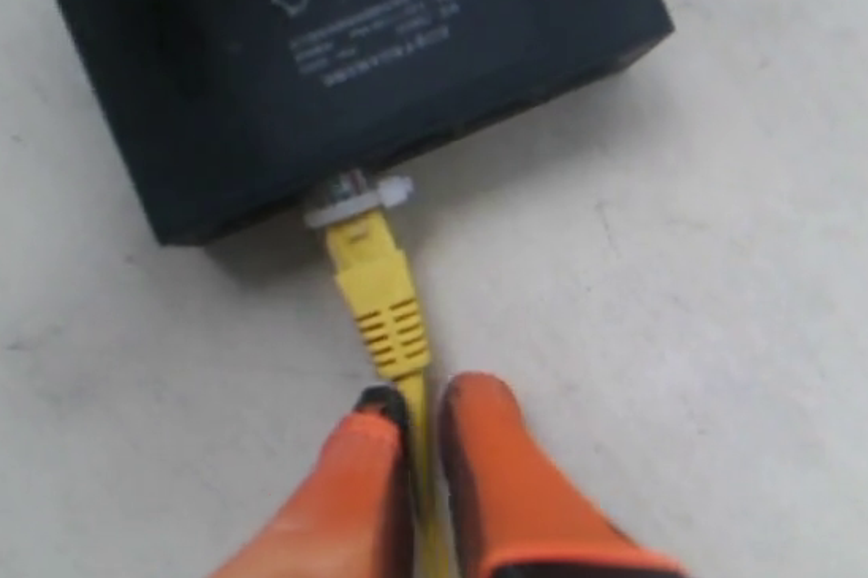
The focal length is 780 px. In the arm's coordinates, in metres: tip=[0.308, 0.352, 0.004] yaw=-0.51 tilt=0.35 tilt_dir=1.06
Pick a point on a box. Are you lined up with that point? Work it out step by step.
Box: pixel (342, 32)
Going straight down, the gripper lands at: (428, 431)
Error right in the image ≈ -0.014 m
Error up in the image ≈ 0.061 m
Image right, in the arm's axes = (cos(yaw), sin(yaw)) = (cos(-0.51), sin(-0.51)) = (0.873, -0.488)
Image up, in the arm's axes = (-sin(yaw), cos(yaw)) = (0.488, 0.873)
Move = error right × image right + error up × image up = -0.014 × (0.873, -0.488) + 0.061 × (0.488, 0.873) = (0.018, 0.060) m
New position = tip + move = (0.308, 0.352) + (0.018, 0.060) = (0.326, 0.412) m
Distance to move = √(0.018² + 0.060²) = 0.063 m
Lined up (within 0.02 m)? 0.063 ≥ 0.02, so no
